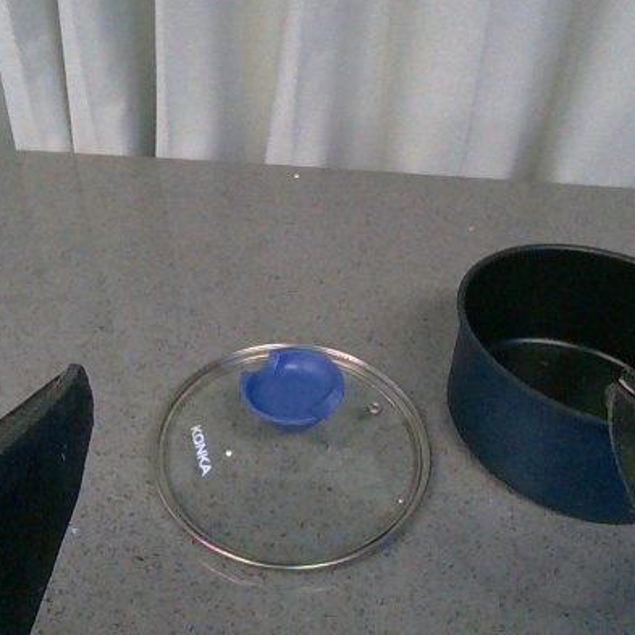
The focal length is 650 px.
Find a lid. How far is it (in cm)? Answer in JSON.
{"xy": [290, 459], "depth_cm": 38.8}
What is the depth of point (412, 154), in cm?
72.5
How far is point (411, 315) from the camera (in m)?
0.513
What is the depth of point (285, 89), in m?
0.688
